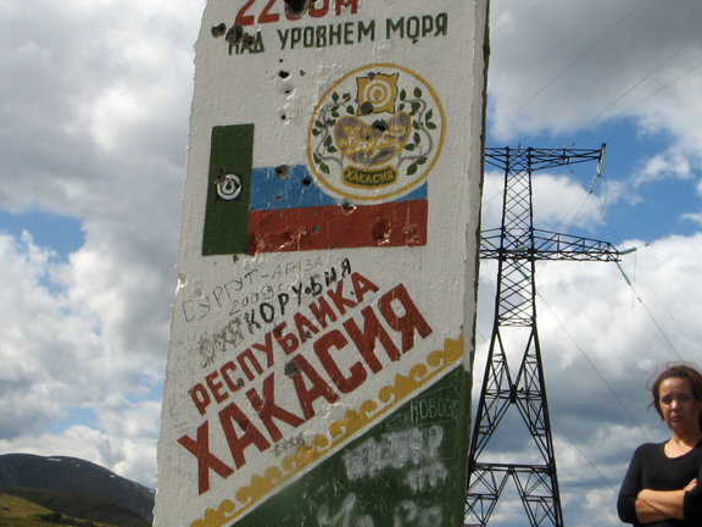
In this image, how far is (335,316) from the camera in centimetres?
655

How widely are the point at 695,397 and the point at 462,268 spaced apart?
1.73 meters

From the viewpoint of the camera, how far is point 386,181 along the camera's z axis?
6.68 metres

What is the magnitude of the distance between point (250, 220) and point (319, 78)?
3.62ft

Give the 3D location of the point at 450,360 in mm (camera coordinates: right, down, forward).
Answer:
(611, 600, 6291)

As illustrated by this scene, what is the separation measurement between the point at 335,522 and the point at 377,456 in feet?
1.58

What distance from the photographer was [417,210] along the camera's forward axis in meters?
6.57

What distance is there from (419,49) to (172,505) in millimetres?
3470

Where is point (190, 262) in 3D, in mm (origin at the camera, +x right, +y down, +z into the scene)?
(-1125, -5, 6968)

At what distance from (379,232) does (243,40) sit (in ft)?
5.94

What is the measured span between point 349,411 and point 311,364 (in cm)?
41

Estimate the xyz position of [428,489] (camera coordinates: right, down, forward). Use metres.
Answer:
(0.46, 1.37, 6.15)

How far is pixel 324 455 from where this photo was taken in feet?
20.9

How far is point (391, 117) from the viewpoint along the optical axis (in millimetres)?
6748

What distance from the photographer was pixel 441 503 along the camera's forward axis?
611cm

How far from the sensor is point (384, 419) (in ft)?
20.8

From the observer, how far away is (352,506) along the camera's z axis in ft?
20.5

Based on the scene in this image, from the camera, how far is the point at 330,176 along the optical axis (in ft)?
22.3
